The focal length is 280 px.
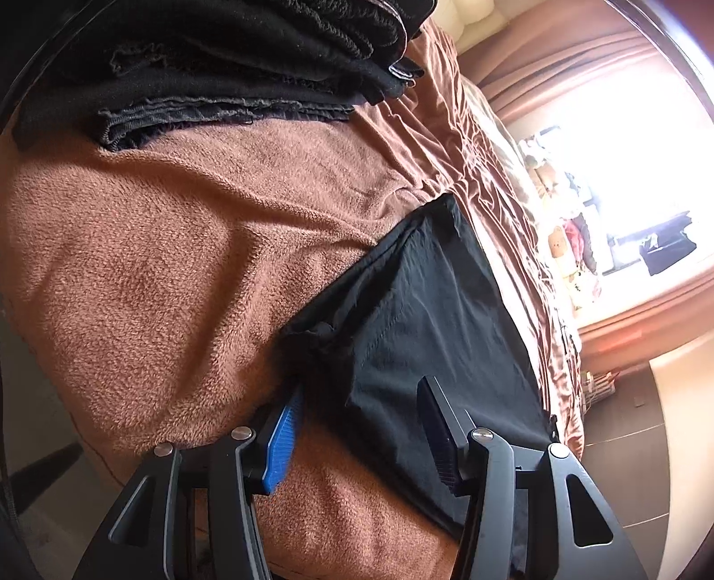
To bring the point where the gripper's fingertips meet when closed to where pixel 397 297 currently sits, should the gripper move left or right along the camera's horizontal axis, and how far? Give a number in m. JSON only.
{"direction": "right", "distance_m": 0.022}

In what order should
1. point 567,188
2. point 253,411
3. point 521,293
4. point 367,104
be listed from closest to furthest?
point 253,411 → point 367,104 → point 521,293 → point 567,188

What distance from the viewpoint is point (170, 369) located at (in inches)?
2.76

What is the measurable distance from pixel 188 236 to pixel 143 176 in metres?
0.036

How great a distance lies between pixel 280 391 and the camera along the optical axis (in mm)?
94

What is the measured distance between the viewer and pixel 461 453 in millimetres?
69

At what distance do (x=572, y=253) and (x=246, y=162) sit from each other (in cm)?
191.2

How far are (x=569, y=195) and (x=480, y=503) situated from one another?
1839mm

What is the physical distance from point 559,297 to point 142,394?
130.1 cm

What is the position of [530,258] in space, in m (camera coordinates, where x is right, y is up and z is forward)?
(0.481, 0.144, 0.650)

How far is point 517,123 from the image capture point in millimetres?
1068

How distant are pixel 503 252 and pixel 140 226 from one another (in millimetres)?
536

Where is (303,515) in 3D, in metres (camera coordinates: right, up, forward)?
(-0.021, -0.079, 0.082)

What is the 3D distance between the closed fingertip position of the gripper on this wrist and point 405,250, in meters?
0.093

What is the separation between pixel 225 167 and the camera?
107 mm

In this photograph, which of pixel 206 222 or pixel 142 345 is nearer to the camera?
pixel 142 345

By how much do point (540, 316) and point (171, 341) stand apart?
2.284ft

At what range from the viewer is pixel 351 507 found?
97 mm

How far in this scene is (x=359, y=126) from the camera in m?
0.218

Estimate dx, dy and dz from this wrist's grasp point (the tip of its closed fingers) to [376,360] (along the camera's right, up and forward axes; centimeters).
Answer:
(0.9, 1.1, -0.2)

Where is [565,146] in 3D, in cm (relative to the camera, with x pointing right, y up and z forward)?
(176.6, 139.1, 152.6)

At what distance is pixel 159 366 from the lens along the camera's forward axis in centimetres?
6.8

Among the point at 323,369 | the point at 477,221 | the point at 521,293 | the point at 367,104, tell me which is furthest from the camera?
the point at 521,293

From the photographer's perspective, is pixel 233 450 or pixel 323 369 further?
pixel 323 369

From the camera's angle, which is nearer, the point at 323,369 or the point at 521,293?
the point at 323,369

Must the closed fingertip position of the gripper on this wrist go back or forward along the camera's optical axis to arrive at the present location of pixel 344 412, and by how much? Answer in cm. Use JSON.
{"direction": "back", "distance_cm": 2.1}

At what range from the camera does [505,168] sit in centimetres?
75.2
